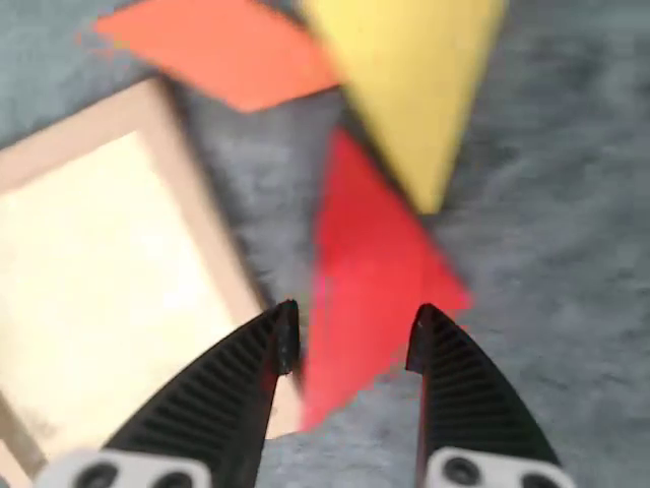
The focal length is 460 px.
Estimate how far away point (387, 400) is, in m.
0.17
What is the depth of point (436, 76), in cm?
12.7
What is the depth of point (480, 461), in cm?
7.4
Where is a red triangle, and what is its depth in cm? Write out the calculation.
Pixel: (380, 266)
Opposite edges: (315, 278), (464, 291)
Size in the image = √((464 - 315)² + (291 - 278)²) = 150 px
Physical size ≈ 5.0 cm
Distance = focal length × physical size / size in the image = 460 × 5.0 / 150 = 15.3 cm
